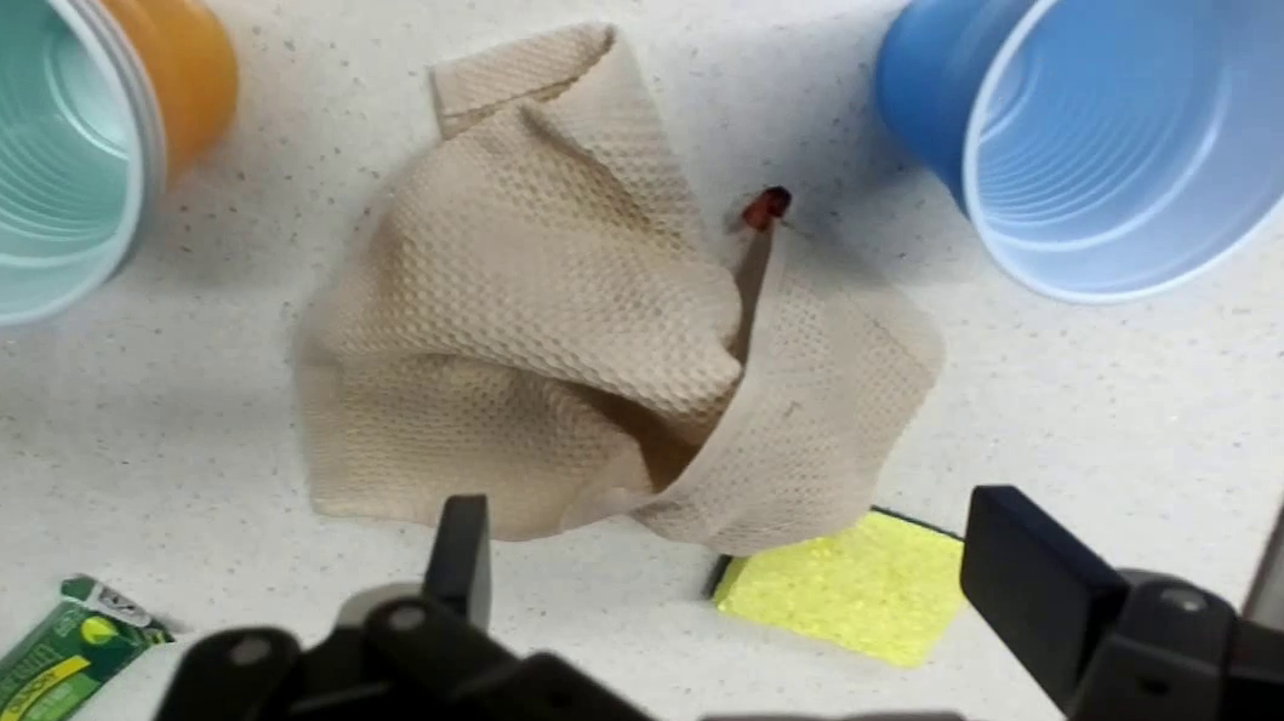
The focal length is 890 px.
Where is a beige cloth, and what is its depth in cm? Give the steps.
Position in the image: (523, 373)
Opposite edges: (380, 226), (875, 474)
Apparent size = √((875 − 380)² + (474 − 226)²) = 554 px
Physical size ≈ 21.6 cm
Distance = focal length × physical size / apparent size = 890 × 21.6 / 554 = 34.7 cm
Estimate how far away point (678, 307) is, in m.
0.30
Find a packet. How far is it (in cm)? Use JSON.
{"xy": [97, 631], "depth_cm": 41.7}
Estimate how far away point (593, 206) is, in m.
0.31
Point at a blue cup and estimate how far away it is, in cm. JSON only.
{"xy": [1116, 119], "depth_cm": 28.9}
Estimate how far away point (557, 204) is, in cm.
30.8
